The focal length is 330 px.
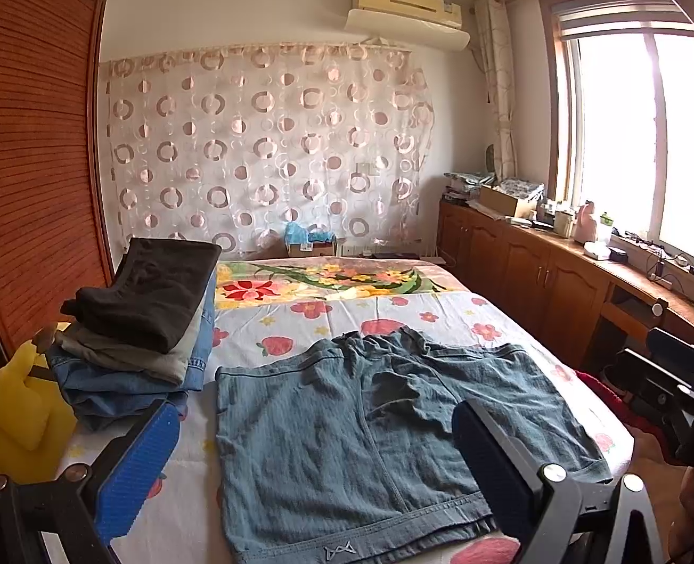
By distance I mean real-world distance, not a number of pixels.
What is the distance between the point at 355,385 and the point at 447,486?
0.159 meters

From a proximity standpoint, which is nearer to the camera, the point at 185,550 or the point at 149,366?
the point at 185,550

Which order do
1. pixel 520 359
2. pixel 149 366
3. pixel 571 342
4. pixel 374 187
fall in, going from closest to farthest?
pixel 149 366 → pixel 520 359 → pixel 571 342 → pixel 374 187

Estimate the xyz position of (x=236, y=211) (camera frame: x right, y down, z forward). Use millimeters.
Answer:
(-702, -464, 2013)

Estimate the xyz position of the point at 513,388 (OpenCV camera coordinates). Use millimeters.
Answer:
(213, 127, 362)

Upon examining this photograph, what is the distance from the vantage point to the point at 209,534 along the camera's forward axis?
0.599ft

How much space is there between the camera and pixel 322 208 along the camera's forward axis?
2.146 metres

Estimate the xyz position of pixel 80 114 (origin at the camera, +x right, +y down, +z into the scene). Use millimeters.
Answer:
(-925, -645, 783)

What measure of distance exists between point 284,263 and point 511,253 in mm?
1211

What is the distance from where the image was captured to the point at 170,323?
279 mm

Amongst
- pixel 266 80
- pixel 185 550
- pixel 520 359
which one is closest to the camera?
pixel 185 550

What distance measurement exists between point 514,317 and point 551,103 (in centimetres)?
136.6

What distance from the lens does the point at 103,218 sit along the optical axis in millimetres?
1036

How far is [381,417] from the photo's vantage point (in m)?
0.316

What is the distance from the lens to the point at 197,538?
17.6cm

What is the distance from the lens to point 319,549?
18.1 cm

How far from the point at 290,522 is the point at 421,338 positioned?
0.300 m

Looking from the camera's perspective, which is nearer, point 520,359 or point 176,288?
point 176,288

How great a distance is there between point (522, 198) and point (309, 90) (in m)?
1.439

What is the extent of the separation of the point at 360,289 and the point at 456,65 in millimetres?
1934

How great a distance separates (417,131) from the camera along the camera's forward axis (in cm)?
207.7

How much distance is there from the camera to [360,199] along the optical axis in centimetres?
217.0
